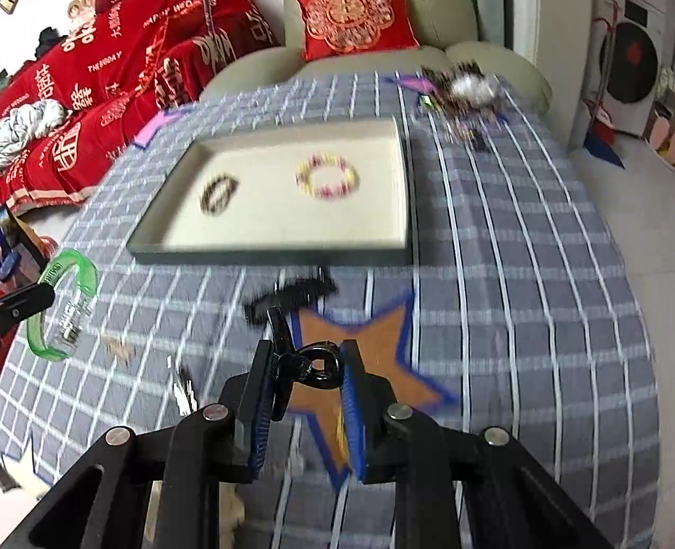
point <116, 134> distance from viewpoint	102 cm
point <74, 77> distance from viewpoint	122 cm
point <32, 314> distance from viewpoint	14 cm
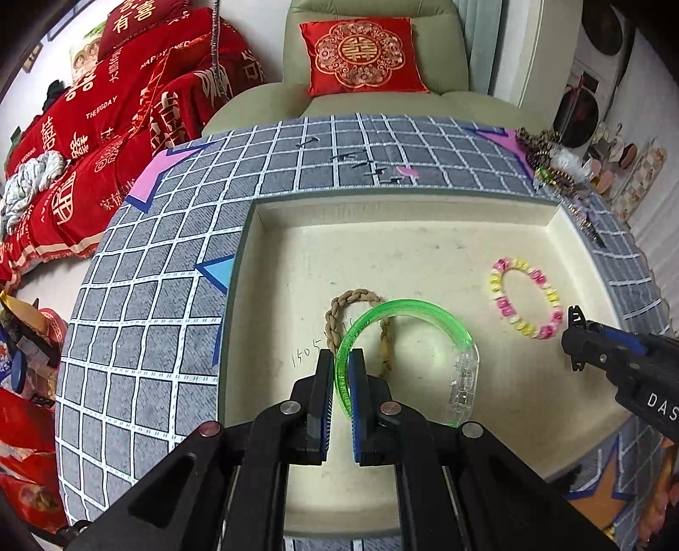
point <441, 102> distance from viewpoint	63 cm
point <403, 107> distance from viewpoint	60 cm
point <196, 207> distance from viewpoint	23 cm
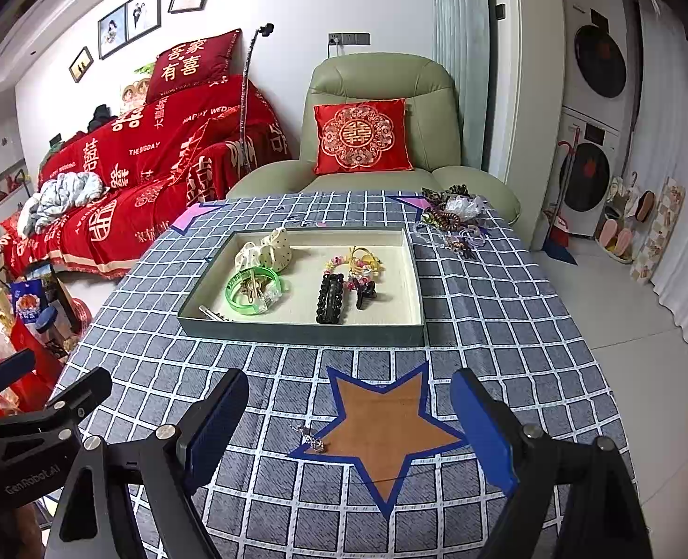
point <574, 416> distance from viewpoint	21 cm
point <401, 284> distance from viewpoint	39 cm
point <381, 143> distance from viewpoint	110 cm
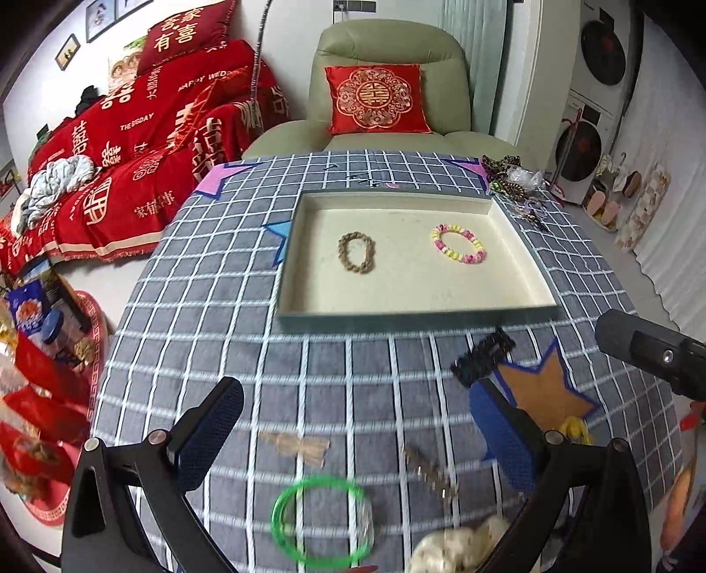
point <460, 458> distance from viewpoint	18 cm
point <339, 385> distance from viewpoint	22 cm
point <505, 151> distance from viewpoint	76 cm
